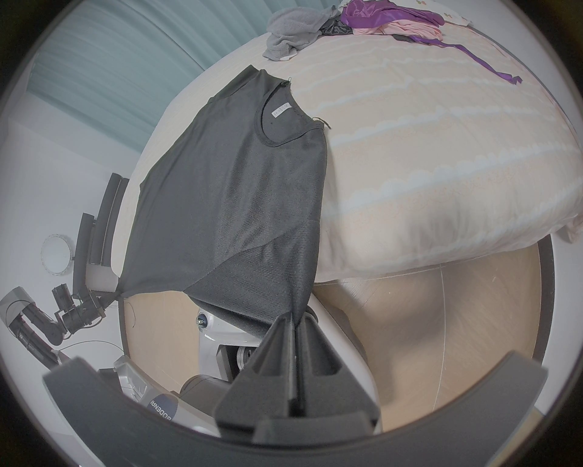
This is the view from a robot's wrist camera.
Of the surface at (344, 258) and the surface at (197, 147), the one in front from the camera's view is the surface at (344, 258).
The surface at (227, 119) and the surface at (239, 110) are 2.8 cm apart.
Between the surface at (338, 173) and the surface at (227, 119), the one that lies farther from the camera is the surface at (227, 119).
Measured from the camera, the surface at (202, 319) is 38.1 cm away.
The depth of the surface at (239, 110) is 23.4 cm.
